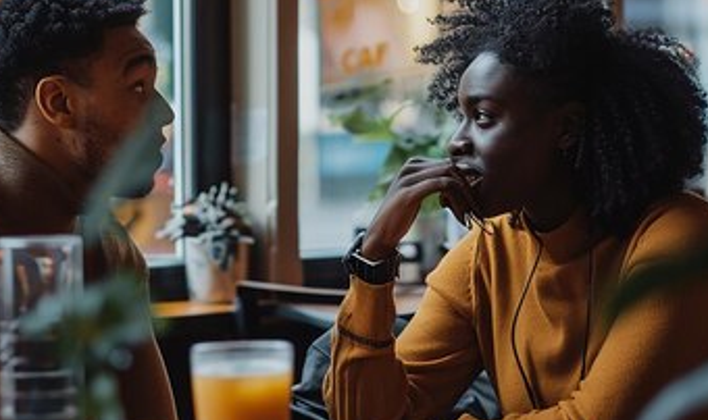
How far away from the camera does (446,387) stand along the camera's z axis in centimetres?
266

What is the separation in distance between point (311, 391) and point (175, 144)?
197cm

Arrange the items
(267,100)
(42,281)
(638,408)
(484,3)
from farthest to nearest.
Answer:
(267,100)
(484,3)
(638,408)
(42,281)

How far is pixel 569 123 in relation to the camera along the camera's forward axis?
2598 millimetres

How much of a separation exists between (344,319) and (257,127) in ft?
7.22

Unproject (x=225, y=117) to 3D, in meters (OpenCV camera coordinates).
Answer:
(-0.36, -0.26, 4.83)

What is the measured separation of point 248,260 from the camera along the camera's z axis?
4.77 metres

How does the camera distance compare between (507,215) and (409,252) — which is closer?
(507,215)

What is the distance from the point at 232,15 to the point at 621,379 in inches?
109

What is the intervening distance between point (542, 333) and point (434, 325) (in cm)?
21

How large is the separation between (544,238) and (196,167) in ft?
7.76

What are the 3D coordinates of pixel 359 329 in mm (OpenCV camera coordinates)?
(8, 180, 2587)

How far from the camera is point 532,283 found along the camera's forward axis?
2564mm

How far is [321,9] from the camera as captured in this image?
5074 mm

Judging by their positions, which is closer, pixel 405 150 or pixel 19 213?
pixel 19 213

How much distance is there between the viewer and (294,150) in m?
4.75

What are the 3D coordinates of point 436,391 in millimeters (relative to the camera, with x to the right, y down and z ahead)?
(126, 280, 2654)

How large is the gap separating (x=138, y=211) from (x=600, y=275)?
149 centimetres

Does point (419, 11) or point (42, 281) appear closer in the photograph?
point (42, 281)

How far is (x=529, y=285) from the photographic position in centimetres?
257

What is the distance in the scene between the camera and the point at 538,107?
2.58 meters

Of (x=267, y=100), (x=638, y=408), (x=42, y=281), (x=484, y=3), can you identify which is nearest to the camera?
(x=42, y=281)

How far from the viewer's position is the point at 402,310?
3902mm
